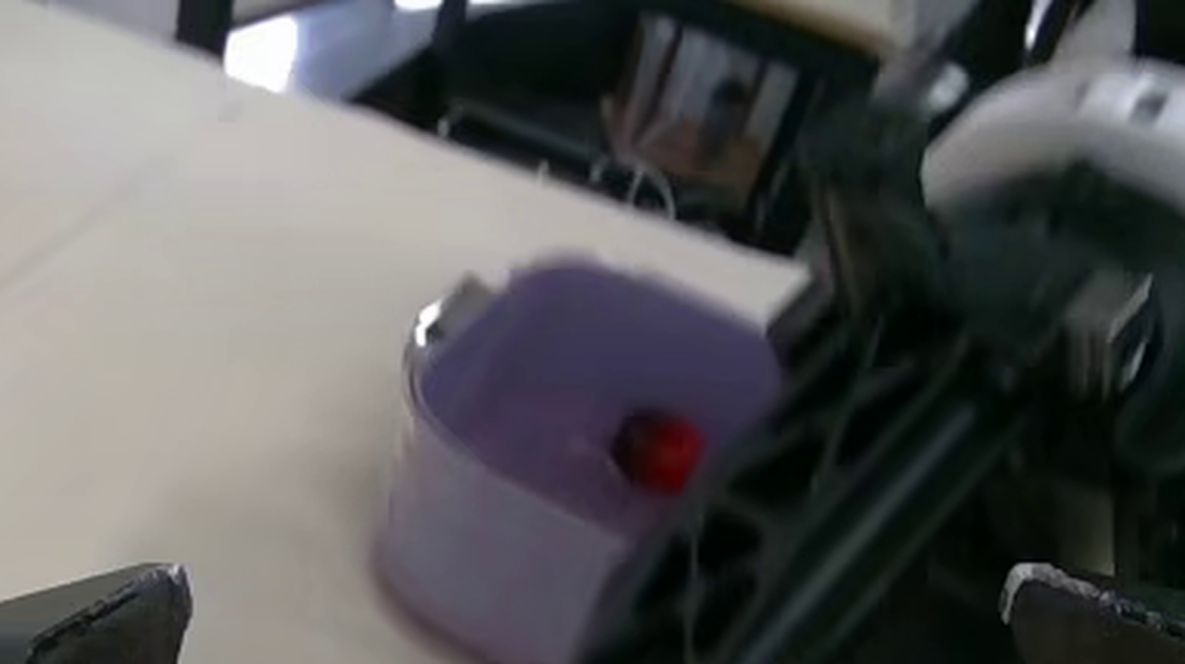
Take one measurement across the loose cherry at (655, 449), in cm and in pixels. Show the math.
True span ≈ 2.8 cm
Opposite edges: (635, 484), (676, 416)
Span in the image = sqrt((676 - 635)^2 + (484 - 416)^2) = 79 px
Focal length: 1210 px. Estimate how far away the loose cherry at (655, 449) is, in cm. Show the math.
Depth = focal length * true span / span in the image = 1210 * 2.8 / 79 = 42.9 cm
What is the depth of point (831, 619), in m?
0.113
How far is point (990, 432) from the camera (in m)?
0.121
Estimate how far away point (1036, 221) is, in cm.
13.4
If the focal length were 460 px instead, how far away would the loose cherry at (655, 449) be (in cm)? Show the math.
Depth = focal length * true span / span in the image = 460 * 2.8 / 79 = 16.3 cm
